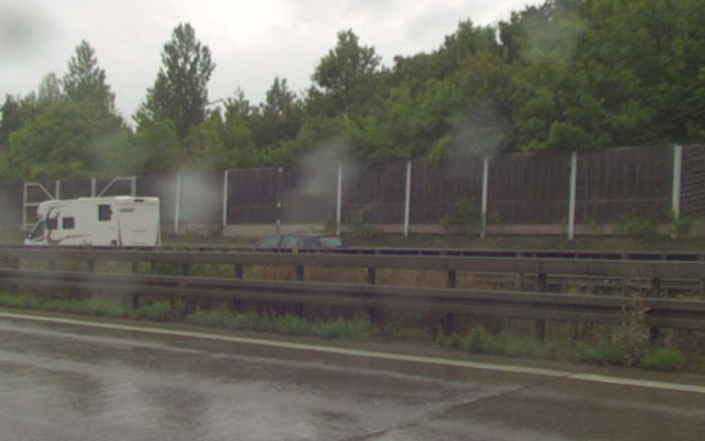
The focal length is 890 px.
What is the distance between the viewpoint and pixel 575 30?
3876 centimetres

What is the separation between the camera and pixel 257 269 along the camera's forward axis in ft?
49.3

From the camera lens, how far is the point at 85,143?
6467 cm

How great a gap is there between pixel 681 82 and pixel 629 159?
139 inches

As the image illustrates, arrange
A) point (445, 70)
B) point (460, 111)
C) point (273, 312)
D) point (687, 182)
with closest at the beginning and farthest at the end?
point (273, 312), point (687, 182), point (460, 111), point (445, 70)

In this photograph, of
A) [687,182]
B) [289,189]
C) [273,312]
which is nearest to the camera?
[273,312]

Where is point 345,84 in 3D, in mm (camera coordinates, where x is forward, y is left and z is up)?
(57607, 585, 8444)

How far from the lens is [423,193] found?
4152 cm

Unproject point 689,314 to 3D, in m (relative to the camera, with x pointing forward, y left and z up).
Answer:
(9.85, -3.55, -0.96)

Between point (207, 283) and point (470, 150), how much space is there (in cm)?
2697

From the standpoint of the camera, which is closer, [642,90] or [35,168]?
[642,90]

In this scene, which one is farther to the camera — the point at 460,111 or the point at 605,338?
the point at 460,111

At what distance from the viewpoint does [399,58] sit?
59266 mm

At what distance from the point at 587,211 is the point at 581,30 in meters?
7.74

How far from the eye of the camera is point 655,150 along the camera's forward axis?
116ft

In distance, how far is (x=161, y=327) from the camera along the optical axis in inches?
562

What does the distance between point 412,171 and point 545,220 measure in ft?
22.7

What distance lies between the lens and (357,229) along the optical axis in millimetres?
43447

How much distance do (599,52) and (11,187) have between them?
42.3 meters

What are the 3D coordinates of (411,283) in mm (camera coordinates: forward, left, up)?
(13133, -840, -898)

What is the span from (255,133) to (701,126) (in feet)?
85.6

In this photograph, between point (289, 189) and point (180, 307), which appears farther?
point (289, 189)

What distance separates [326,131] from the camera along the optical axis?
45214 mm
